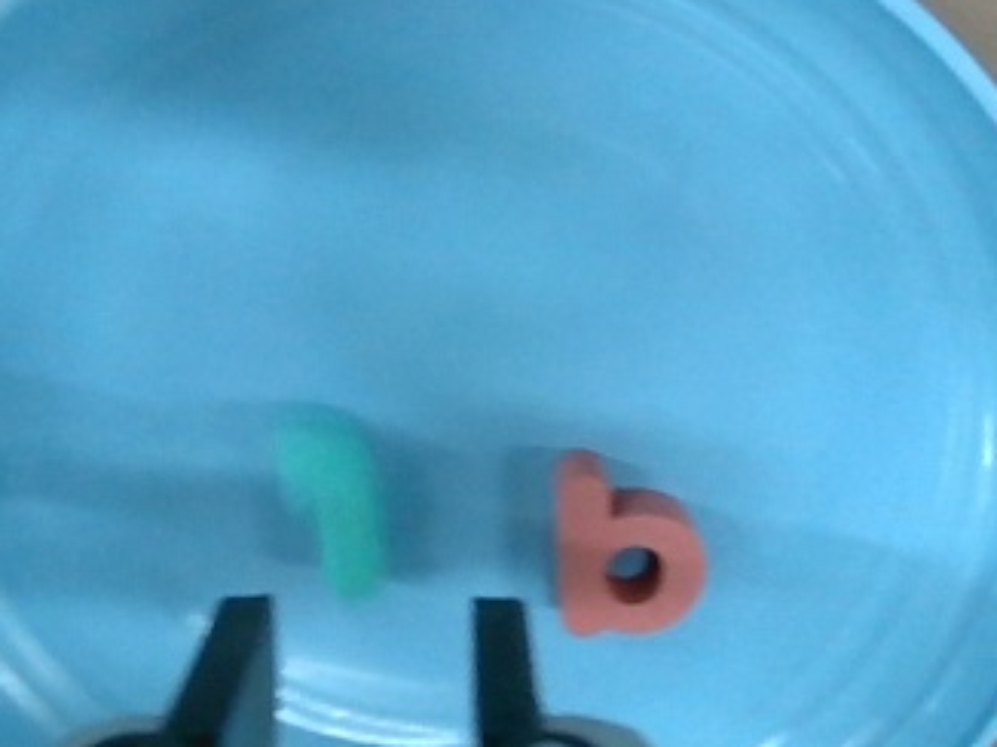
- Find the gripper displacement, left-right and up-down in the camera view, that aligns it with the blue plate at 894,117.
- right by 76 millimetres, up by 76 millimetres
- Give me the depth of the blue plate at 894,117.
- 173 millimetres
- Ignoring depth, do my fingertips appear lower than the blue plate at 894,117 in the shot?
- yes
